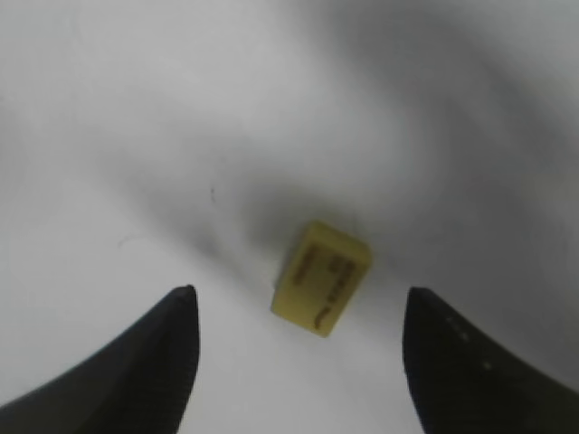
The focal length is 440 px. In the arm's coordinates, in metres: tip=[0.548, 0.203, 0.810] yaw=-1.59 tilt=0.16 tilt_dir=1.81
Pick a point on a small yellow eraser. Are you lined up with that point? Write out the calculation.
Small yellow eraser: pixel (321, 278)
Where the gripper would land: (311, 278)
Offset right in the image ≈ 0.003 m
Offset up in the image ≈ 0.000 m
Image right, in the arm's axes = (cos(yaw), sin(yaw)) = (cos(-1.59), sin(-1.59)) = (-0.019, -1.000)
Image up, in the arm's axes = (-sin(yaw), cos(yaw)) = (1.000, -0.019)
Move = offset right · image right + offset up · image up = 0.003 · (-0.019, -1.000) + 0.000 · (1.000, -0.019) = (0.000, -0.003) m
Target = tip + move = (0.548, 0.203) + (0.000, -0.003) = (0.548, 0.200) m
Length of the move = √(0.000² + (-0.003)²) = 0.003 m
Lined up (within 0.02 m)? 0.003 < 0.02, so yes
